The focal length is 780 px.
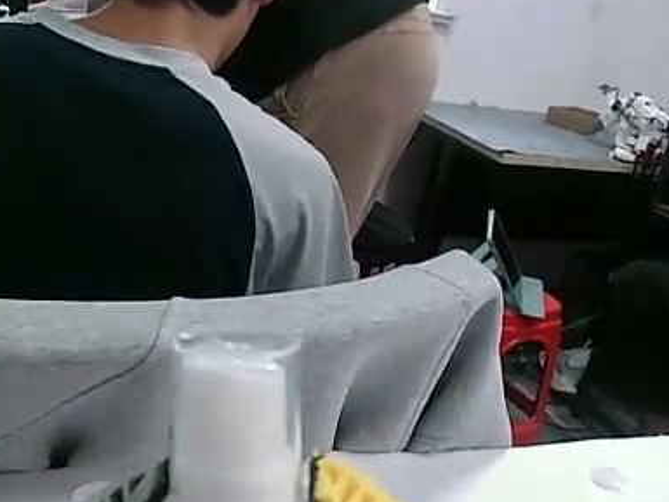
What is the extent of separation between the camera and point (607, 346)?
1.96 meters

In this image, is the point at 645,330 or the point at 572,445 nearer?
the point at 572,445

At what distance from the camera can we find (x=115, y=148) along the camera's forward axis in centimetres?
58.2

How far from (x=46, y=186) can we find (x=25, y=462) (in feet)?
0.67

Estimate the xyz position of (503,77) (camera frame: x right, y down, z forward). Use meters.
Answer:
(0.517, -0.534, 2.558)

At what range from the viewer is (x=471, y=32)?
2.50 meters

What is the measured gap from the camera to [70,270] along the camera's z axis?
0.58 meters

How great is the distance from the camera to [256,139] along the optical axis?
2.043ft

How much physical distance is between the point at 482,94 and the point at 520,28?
21.4 centimetres

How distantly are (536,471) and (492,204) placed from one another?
1.56 metres

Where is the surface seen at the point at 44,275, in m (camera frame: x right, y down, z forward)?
(-0.220, 0.018, 0.580)

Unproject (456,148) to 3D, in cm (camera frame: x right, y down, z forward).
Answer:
(32.3, -27.2, 217.8)

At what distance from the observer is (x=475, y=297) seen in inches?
20.19

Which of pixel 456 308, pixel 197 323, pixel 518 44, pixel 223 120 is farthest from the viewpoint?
pixel 518 44

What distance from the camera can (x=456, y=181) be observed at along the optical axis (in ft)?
7.23

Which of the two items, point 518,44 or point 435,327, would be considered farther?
point 518,44

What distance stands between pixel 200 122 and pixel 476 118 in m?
1.82

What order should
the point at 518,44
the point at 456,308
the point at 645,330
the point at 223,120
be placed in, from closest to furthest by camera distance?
the point at 456,308
the point at 223,120
the point at 645,330
the point at 518,44

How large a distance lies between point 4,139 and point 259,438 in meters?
0.52

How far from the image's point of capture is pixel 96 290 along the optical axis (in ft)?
1.93

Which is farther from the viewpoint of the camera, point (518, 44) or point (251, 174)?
point (518, 44)

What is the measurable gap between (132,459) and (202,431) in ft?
1.36

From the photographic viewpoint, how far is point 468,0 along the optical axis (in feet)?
8.06
